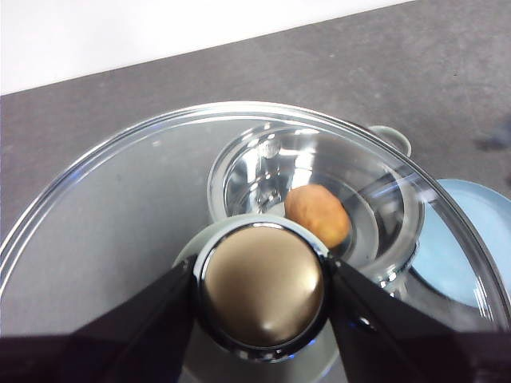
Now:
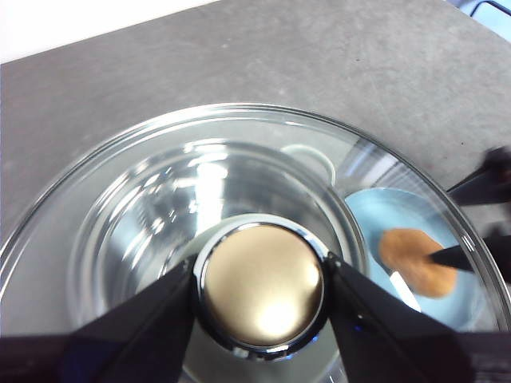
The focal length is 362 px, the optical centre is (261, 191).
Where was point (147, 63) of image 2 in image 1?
[267, 65]
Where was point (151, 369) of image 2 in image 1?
on the gripper
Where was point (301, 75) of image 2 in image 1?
[397, 83]
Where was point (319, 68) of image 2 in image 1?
[416, 79]
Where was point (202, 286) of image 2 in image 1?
moved
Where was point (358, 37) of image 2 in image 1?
[459, 56]
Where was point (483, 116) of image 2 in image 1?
out of view
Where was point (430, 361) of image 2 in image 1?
on the gripper
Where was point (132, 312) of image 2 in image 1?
on the gripper
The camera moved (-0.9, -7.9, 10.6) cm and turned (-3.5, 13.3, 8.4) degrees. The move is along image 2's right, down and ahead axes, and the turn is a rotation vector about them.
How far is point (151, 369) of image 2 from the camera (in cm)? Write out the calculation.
Match in image 1: it moves with the camera, so can't triangulate
Depth by eye: about 8.5 cm
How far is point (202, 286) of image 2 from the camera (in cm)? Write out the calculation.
Match in image 1: it moved, so can't triangulate
Depth by eye: about 11.2 cm
